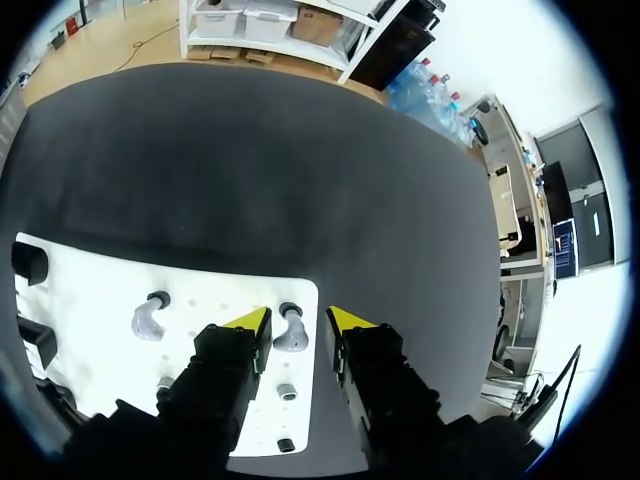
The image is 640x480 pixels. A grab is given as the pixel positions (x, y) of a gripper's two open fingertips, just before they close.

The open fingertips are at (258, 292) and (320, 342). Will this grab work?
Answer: Yes

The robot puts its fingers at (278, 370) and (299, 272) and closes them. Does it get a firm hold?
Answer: Yes

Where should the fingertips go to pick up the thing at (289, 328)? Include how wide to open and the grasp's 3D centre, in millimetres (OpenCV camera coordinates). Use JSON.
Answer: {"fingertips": [[261, 306], [311, 338]], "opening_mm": 36, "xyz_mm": [-11, 51, 112]}

